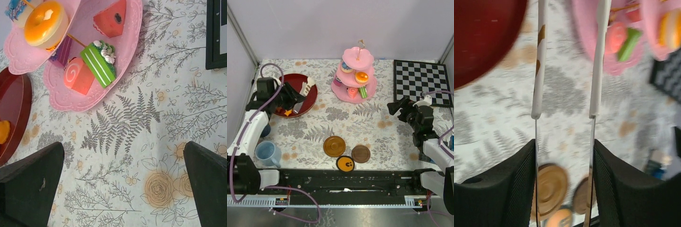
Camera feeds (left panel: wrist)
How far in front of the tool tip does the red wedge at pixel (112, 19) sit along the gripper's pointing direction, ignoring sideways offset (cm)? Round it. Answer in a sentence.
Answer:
Only counting the approach direction, the red wedge at pixel (112, 19) is forward of the fingertip plane by 28 centimeters.
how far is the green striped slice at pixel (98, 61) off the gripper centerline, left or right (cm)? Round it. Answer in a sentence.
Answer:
Measured sideways from the fingers, the position of the green striped slice at pixel (98, 61) is 4 centimeters to the left.
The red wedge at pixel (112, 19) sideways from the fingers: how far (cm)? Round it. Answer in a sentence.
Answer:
To line the gripper up with the red wedge at pixel (112, 19), it needs to move 2 centimeters to the left.
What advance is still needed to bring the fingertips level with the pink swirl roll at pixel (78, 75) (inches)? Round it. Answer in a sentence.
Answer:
Ignoring sideways offset, the pink swirl roll at pixel (78, 75) is ahead of the fingertips along the approach axis by 8 inches.
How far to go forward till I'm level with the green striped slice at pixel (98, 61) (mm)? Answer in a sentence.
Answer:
The fingertips would draw level with the green striped slice at pixel (98, 61) after a forward move of 209 millimeters.
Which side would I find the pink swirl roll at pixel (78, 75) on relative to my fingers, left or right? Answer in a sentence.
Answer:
The pink swirl roll at pixel (78, 75) is positioned to the gripper's left.
